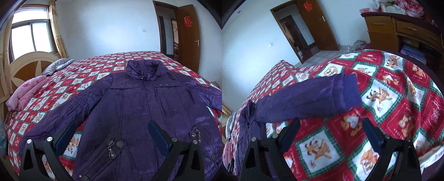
Q: Estimate how far from the lens the bedspread at column 388, row 97 is.
A: I'd estimate 18.6 cm.
Q: Which is closer: point column 341, row 60, point column 363, row 32?
A: Point column 341, row 60 is nearer the lens.
Q: How far does the camera sit from point column 330, row 81?
A: Somewhere near 27.2 cm.
Q: From this vantage point, how far off is point column 293, row 92?
A: Looks like 31.9 cm.
Q: Which would the camera see as farther away: point column 373, row 76 or point column 275, row 115?
A: Probably point column 275, row 115.
Q: I want to know how far point column 293, row 92 is from the bedspread at column 388, row 97.
A: roughly 33.0 cm
Q: From where this photo was taken, how far away is point column 333, row 149?
A: Roughly 16.5 cm.
